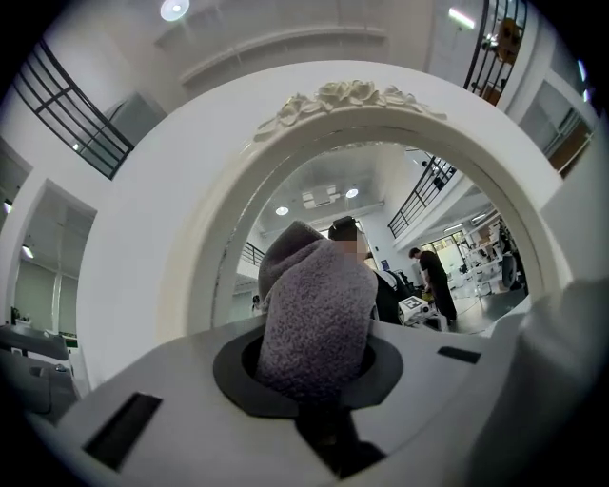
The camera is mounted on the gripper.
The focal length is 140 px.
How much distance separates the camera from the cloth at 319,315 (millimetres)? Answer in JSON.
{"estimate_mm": 71}
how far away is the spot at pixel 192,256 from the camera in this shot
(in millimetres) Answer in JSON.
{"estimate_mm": 107}
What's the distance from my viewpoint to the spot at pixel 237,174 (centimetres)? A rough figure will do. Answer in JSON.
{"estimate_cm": 13}
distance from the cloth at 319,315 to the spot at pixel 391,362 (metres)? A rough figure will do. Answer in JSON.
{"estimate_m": 0.04}
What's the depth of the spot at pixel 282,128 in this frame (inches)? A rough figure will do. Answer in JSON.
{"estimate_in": 6}
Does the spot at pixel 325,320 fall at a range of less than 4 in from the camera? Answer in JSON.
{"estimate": true}
